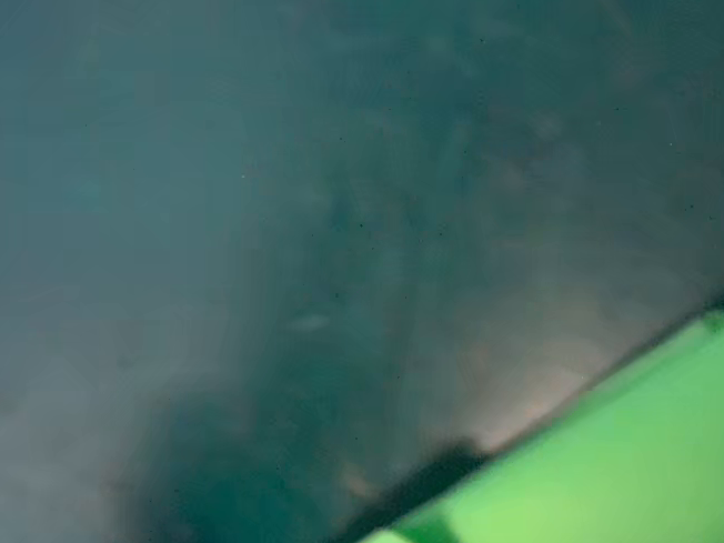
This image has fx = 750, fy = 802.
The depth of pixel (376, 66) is 98 millimetres.
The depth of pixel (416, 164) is 97 millimetres.
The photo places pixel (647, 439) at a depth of 81 millimetres.
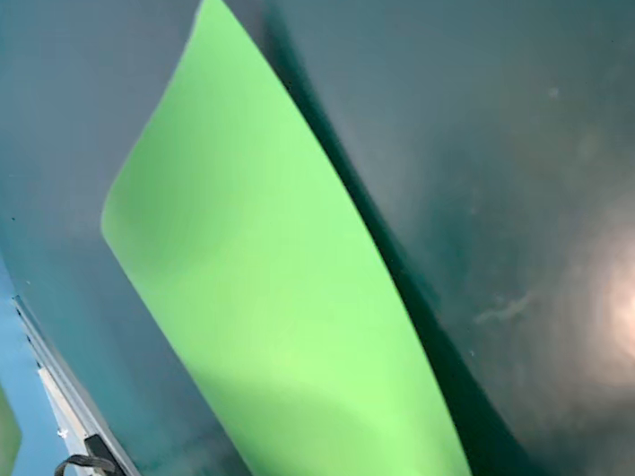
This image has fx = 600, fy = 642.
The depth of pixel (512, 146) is 72 millimetres.
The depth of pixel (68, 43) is 215 millimetres.
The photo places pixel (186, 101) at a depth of 140 millimetres.
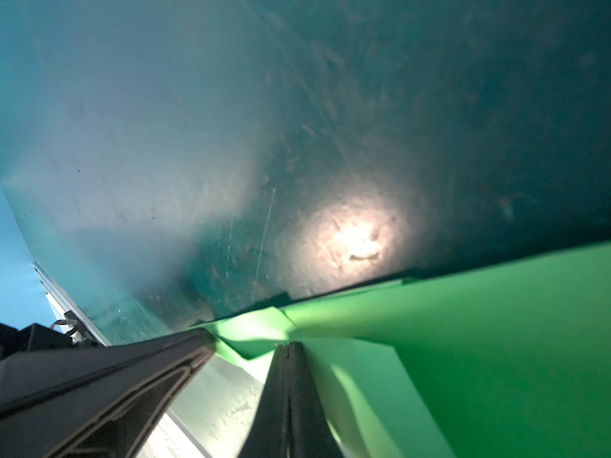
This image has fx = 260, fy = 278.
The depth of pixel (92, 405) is 89 millimetres.
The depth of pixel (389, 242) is 65 millimetres.
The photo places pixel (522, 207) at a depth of 50 millimetres.
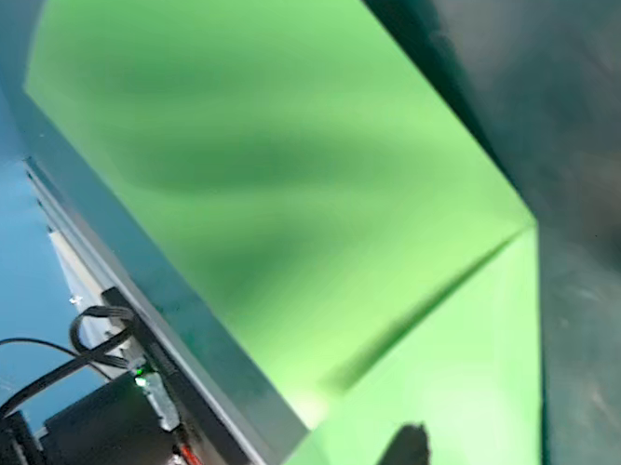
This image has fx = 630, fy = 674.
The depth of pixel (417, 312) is 146 millimetres.
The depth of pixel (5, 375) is 812 millimetres.
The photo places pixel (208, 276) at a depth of 184 millimetres.
